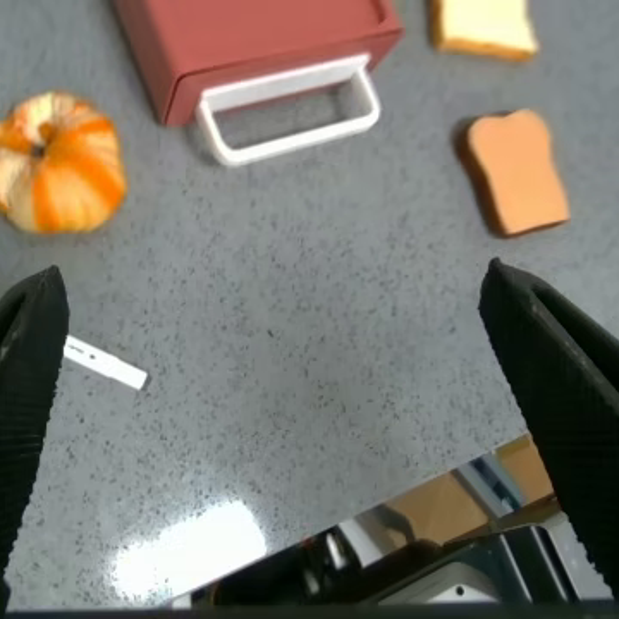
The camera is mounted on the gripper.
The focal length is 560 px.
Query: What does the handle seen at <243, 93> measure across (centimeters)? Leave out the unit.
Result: 6.1
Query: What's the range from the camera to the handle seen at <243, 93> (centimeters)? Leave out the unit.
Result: 42.3
